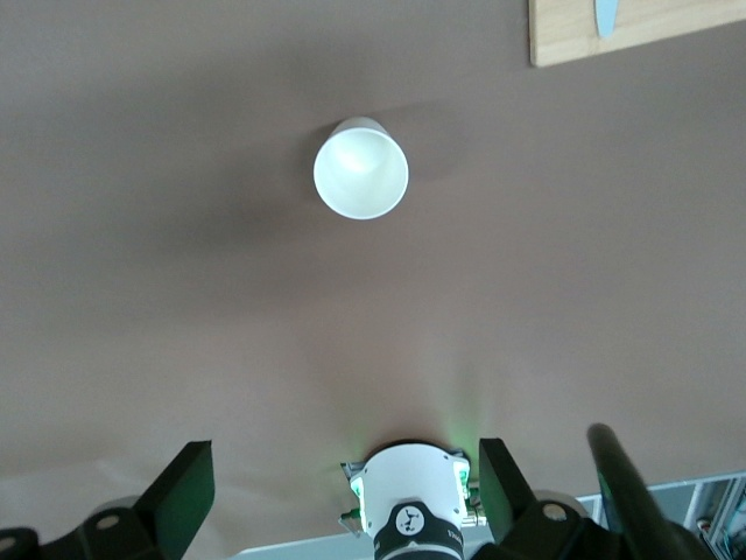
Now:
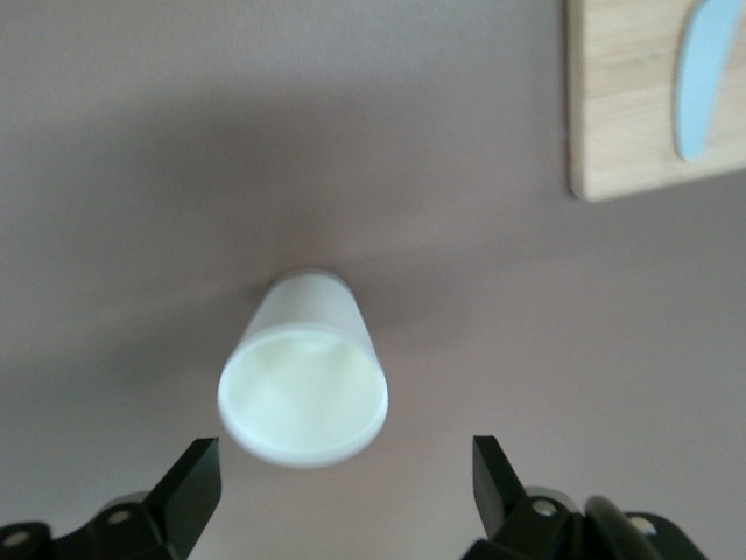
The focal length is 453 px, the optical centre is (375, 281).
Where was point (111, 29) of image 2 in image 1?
out of view
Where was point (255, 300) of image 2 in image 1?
[324, 134]
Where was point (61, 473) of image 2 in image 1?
[196, 257]
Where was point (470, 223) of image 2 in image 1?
[462, 82]
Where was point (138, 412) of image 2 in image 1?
[246, 214]
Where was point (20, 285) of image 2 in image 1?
[183, 120]
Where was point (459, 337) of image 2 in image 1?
[455, 166]
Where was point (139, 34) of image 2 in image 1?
out of view
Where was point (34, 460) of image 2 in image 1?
[181, 246]
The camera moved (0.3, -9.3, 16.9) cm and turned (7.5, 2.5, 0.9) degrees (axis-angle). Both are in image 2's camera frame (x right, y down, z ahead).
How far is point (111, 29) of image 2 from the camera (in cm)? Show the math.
In image 1: out of view, so can't triangulate
Depth by eye ≈ 20.4 cm
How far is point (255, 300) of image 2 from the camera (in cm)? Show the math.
In image 1: (324, 134)
Lens distortion: small
Without the rotation = (324, 134) rotated by (-7.5, -2.5, -0.9) degrees = (304, 198)
Disparity in y = 198 - 300 = -102 px
Pixels from centre = 198 - 281 = -83 px
Depth = (focal length · move down - pixels from centre · move ahead) / disparity = (453 · (-9.3) - (-83) · 16.9) / (-102) = (-4212.9 - (-1402.7)) / (-102) = -2810.2 / (-102) = 27.6 cm
